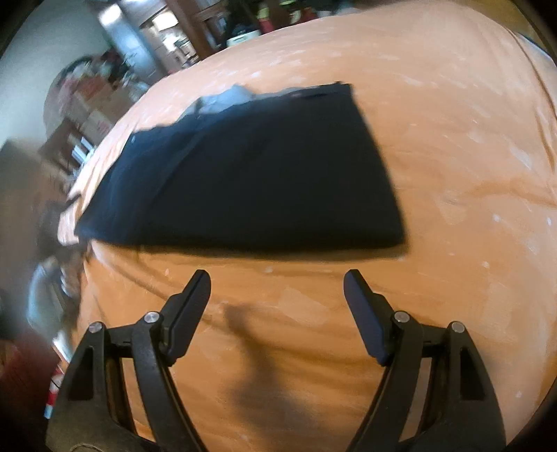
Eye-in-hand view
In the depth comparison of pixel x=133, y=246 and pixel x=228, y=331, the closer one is pixel x=228, y=331.
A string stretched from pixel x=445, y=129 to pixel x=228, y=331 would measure 28.6 cm.
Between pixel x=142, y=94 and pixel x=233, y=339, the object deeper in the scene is pixel x=142, y=94.
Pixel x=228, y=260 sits 16.6 cm from the camera.
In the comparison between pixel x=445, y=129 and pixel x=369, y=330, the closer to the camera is pixel x=369, y=330.
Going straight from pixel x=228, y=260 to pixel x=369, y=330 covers 11.9 cm.
